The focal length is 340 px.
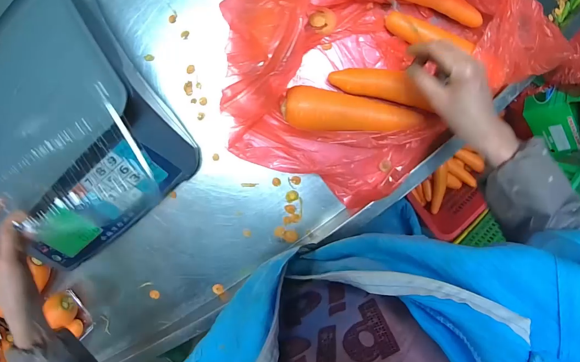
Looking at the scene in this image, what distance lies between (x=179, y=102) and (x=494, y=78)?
441 millimetres

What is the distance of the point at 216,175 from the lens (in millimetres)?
463

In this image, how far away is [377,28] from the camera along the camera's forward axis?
417 mm

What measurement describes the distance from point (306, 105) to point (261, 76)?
0.291 ft

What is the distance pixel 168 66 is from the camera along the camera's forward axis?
0.430 meters

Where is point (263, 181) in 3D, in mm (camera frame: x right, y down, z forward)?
(-36, 1, 465)

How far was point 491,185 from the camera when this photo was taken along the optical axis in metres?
0.290

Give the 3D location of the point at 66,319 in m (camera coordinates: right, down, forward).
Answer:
(-0.368, 0.241, 0.437)

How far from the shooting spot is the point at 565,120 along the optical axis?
29.88 inches

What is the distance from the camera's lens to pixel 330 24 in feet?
1.363

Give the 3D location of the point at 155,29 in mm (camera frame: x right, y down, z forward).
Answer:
(-194, -214, 419)

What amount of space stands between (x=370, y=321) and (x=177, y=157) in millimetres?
303

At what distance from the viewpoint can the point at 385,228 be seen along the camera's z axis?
547 millimetres

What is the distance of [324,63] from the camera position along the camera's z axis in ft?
1.419

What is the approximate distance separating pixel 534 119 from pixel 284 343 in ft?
3.326

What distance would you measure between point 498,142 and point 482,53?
16.5 cm

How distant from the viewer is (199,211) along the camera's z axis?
470 millimetres
